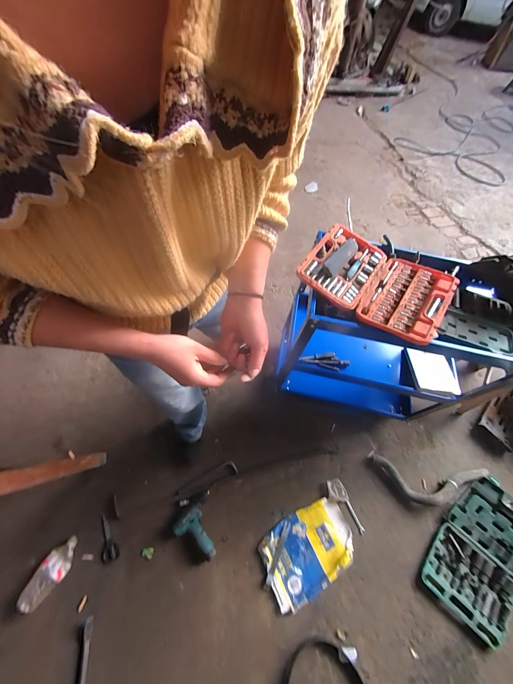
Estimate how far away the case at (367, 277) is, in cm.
76.4
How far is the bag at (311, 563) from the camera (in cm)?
103.8
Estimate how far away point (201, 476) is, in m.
1.124
